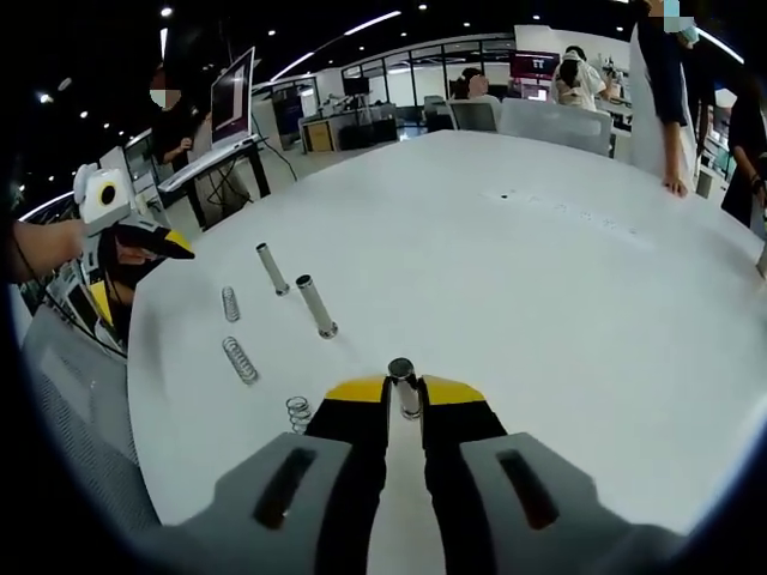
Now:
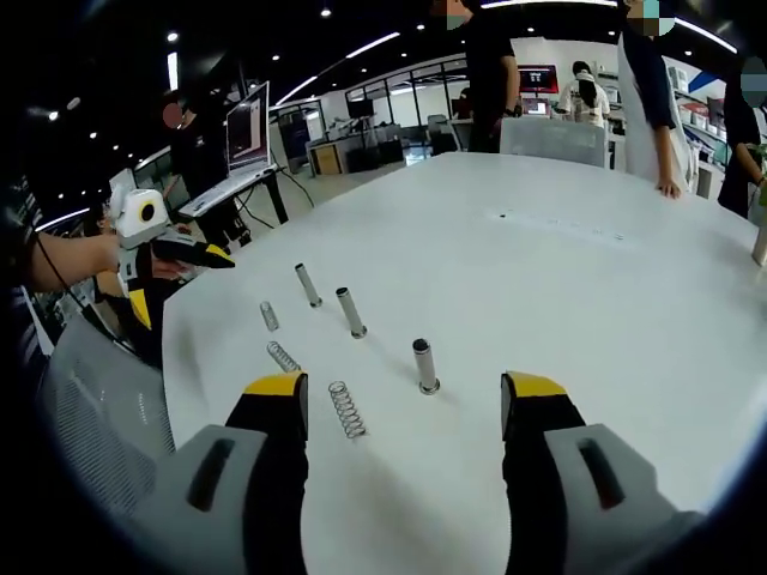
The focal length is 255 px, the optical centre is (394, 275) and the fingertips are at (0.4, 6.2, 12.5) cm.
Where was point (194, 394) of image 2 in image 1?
[158, 390]
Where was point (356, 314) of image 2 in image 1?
[322, 307]
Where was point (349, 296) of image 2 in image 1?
[312, 286]
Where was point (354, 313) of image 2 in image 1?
[319, 306]
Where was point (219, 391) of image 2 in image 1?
[178, 388]
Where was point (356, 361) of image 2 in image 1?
[321, 366]
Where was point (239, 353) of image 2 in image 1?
[197, 348]
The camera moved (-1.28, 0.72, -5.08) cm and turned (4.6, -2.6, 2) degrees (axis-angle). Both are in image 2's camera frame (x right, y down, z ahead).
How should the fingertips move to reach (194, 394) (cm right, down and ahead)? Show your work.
In image 1: (158, 390)
Lens distortion: too large to triangulate
Estimated depth ≈ 20.8 cm
Right of the camera ≈ -24.0 cm
Down from the camera ≈ 14.3 cm
Offset = (right, down, depth) - fingertips = (-24.0, 14.3, 20.8) - (0.4, 6.2, 12.5) = (-24.4, 8.1, 8.3) cm
Would the fingertips close on that exact spot? no
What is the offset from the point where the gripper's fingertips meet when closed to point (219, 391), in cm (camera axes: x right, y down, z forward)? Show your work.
In image 1: (178, 388)
Lens distortion: too large to triangulate
Estimated depth ≈ 21.4 cm
Right of the camera ≈ -19.7 cm
Down from the camera ≈ 13.0 cm
Offset = (right, down, depth) - fingertips = (-19.7, 13.0, 21.4) - (0.4, 6.2, 12.5) = (-20.1, 6.8, 8.9) cm
Would the fingertips close on that exact spot? no
